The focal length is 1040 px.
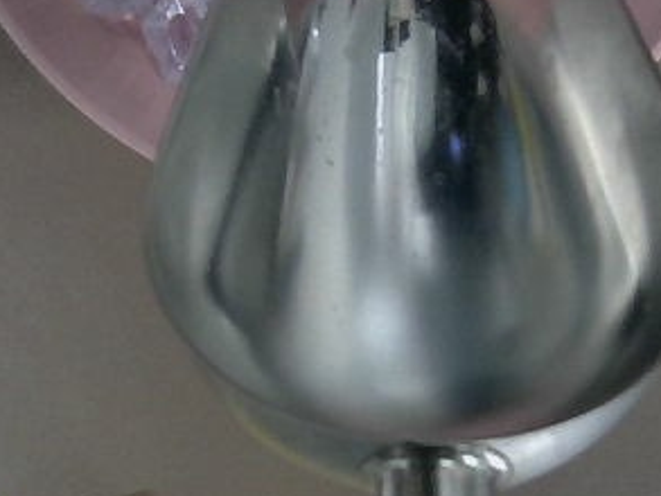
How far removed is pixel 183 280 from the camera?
5.10 inches

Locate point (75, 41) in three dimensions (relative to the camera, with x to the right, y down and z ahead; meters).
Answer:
(-0.066, -0.053, 0.282)

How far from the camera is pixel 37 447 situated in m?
0.411

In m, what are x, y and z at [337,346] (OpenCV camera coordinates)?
(0.001, 0.011, 0.120)

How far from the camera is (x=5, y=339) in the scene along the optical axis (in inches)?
15.55

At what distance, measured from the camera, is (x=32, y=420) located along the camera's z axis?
1.334 feet

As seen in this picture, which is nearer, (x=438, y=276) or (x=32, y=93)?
(x=438, y=276)

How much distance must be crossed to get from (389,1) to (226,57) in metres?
0.023

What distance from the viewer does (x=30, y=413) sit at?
40.6cm

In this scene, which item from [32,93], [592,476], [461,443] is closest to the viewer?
[461,443]

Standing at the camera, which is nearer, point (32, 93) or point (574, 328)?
point (574, 328)

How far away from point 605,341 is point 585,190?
18 millimetres

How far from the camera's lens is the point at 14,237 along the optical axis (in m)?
0.382

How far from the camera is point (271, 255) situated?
0.404 feet

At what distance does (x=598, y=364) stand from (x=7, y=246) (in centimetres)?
30.1

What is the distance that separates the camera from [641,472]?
1.402ft

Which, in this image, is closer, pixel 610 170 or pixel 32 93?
pixel 610 170

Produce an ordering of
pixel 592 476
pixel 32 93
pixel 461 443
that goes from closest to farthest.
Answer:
pixel 461 443 → pixel 32 93 → pixel 592 476

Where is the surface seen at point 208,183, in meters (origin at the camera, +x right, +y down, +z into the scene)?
(-0.015, -0.008, 0.130)

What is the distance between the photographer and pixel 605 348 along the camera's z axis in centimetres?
12.1

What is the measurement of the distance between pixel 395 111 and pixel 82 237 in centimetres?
27.9

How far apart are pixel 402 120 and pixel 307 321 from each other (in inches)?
1.00
